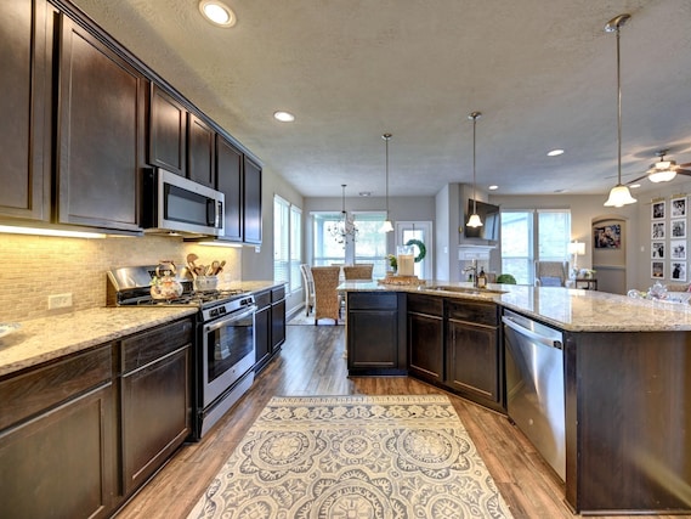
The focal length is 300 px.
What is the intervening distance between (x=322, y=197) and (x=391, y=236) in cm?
191

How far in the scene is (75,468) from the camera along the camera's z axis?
4.12 ft

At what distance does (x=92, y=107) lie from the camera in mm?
1618

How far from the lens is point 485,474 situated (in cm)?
165

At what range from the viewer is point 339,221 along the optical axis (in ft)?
24.6

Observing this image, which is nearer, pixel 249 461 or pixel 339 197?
pixel 249 461

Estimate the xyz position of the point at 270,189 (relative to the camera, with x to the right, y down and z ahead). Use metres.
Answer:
(-1.21, -1.16, 5.03)

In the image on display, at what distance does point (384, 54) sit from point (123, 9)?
5.01ft

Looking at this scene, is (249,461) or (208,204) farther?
(208,204)

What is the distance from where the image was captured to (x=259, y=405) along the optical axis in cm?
252

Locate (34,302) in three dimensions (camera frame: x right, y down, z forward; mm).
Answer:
(-1615, 222, 1664)

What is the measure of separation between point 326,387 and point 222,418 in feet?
2.91

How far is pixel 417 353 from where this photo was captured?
2.86 metres

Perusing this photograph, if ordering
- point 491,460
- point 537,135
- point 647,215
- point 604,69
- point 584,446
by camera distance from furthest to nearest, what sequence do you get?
point 647,215 → point 537,135 → point 604,69 → point 491,460 → point 584,446

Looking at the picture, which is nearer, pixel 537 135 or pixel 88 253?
pixel 88 253

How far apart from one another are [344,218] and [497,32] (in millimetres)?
5602

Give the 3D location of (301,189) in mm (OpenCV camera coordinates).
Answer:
(-900, -1502, 6504)

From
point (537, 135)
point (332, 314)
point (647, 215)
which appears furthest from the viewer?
point (647, 215)

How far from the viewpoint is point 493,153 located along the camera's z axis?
4.09 metres

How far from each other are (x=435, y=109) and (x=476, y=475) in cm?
290

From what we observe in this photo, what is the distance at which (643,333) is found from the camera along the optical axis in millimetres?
1371

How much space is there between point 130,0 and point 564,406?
122 inches

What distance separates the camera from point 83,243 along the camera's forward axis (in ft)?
6.38
